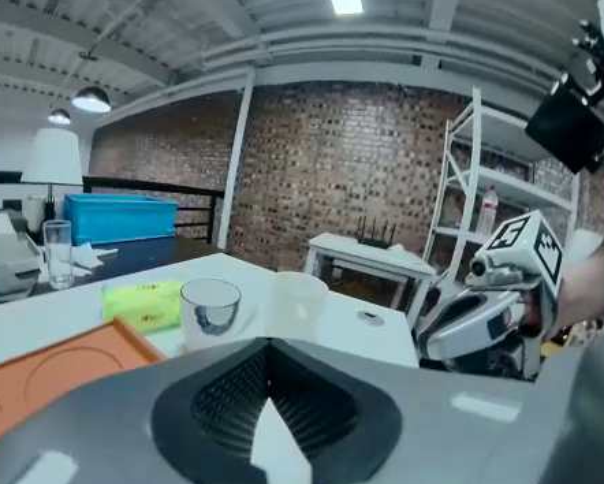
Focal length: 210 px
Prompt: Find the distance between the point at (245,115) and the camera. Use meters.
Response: 2.22

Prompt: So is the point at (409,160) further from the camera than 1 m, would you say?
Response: yes

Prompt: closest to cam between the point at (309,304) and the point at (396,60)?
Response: point at (309,304)

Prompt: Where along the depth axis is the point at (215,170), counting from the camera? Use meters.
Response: 2.51

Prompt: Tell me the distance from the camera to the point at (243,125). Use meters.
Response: 2.24

